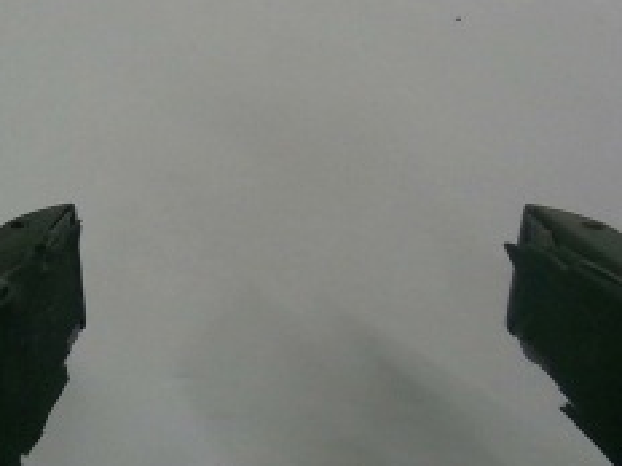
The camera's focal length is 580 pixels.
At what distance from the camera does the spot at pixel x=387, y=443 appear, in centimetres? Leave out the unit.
12.4

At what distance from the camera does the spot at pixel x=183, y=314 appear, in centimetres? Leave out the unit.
13.3

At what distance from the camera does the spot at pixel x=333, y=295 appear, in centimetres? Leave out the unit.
14.0

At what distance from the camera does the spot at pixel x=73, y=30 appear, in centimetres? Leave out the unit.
17.7

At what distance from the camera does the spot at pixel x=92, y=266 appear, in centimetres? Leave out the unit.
13.7

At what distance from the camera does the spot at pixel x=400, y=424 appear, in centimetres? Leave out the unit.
12.7

